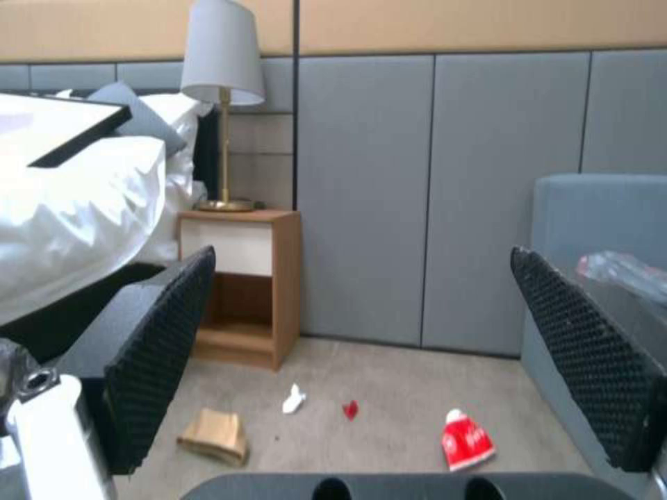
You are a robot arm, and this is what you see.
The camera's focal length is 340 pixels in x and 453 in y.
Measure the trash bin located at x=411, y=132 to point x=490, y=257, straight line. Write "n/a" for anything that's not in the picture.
n/a
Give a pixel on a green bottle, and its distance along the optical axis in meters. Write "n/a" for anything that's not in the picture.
n/a
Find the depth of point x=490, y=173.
Approximately 1.29 metres.
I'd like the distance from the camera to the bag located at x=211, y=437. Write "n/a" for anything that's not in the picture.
About 0.84 metres.
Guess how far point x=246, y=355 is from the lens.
1.29 metres or so.
